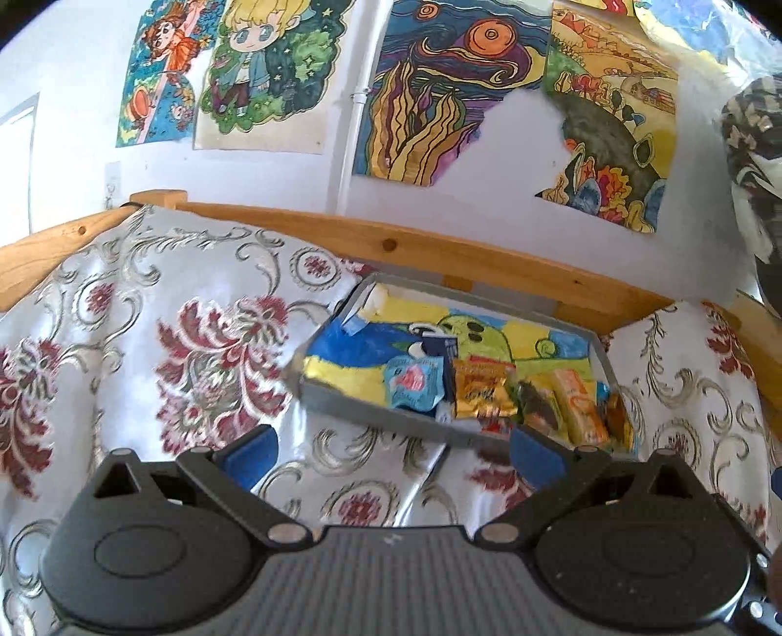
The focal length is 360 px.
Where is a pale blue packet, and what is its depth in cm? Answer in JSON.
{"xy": [414, 380], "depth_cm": 37.7}
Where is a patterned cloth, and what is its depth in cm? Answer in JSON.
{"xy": [159, 343], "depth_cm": 29.6}
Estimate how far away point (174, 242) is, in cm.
36.2
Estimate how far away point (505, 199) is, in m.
0.524
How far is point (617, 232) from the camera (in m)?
0.515
